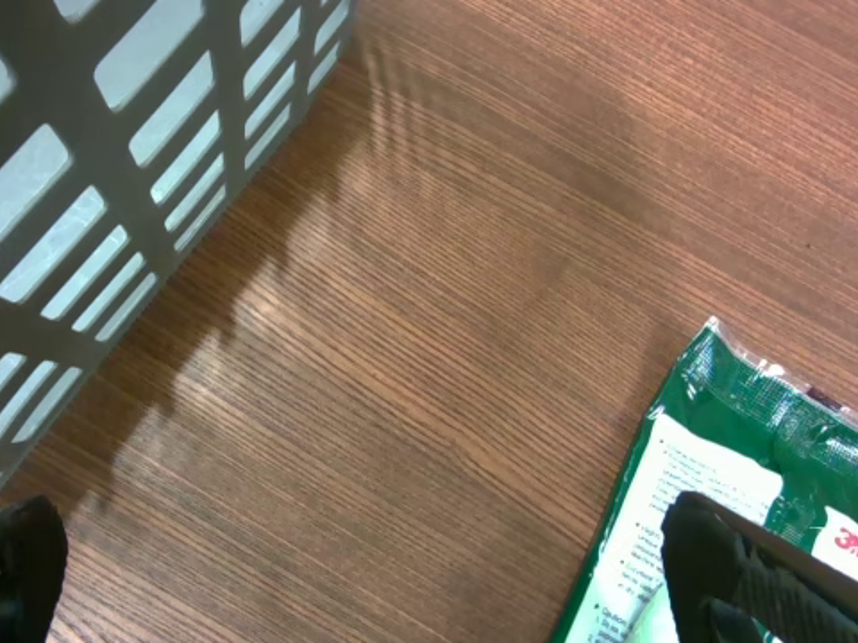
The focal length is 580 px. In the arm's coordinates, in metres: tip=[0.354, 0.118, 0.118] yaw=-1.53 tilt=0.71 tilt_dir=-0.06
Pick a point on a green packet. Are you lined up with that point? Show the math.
Green packet: at (749, 438)
Where the gripper would land, going straight down: (338, 494)
Gap right in the image ~ 0.165 m
Gap up in the image ~ 0.022 m
Image right, in the arm's axes = (cos(yaw), sin(yaw)) = (cos(-1.53), sin(-1.53)) = (0.041, -0.999)
Image up, in the arm's axes = (-sin(yaw), cos(yaw)) = (0.999, 0.041)
Move = gap right * image right + gap up * image up = 0.165 * (0.041, -0.999) + 0.022 * (0.999, 0.041) = (0.029, -0.164) m
New position = tip + move = (0.354, 0.118) + (0.029, -0.164) = (0.383, -0.046) m
Length of the move = sqrt(0.029**2 + (-0.164)**2) = 0.167 m
Lined up (within 0.02 m)? 0.167 >= 0.02, so no
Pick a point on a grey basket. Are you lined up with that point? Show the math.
Grey basket: at (27, 108)
Where the gripper would land, going straight down: (338, 494)
Gap right in the image ~ -0.053 m
Gap up in the image ~ 0.061 m
Image right, in the arm's axes = (cos(yaw), sin(yaw)) = (cos(-1.53), sin(-1.53)) = (0.041, -0.999)
Image up, in the arm's axes = (-sin(yaw), cos(yaw)) = (0.999, 0.041)
Move = gap right * image right + gap up * image up = -0.053 * (0.041, -0.999) + 0.061 * (0.999, 0.041) = (0.059, 0.055) m
New position = tip + move = (0.354, 0.118) + (0.059, 0.055) = (0.413, 0.173) m
Length of the move = sqrt(0.059**2 + 0.055**2) = 0.081 m
Lined up (within 0.02 m)? 0.081 >= 0.02, so no
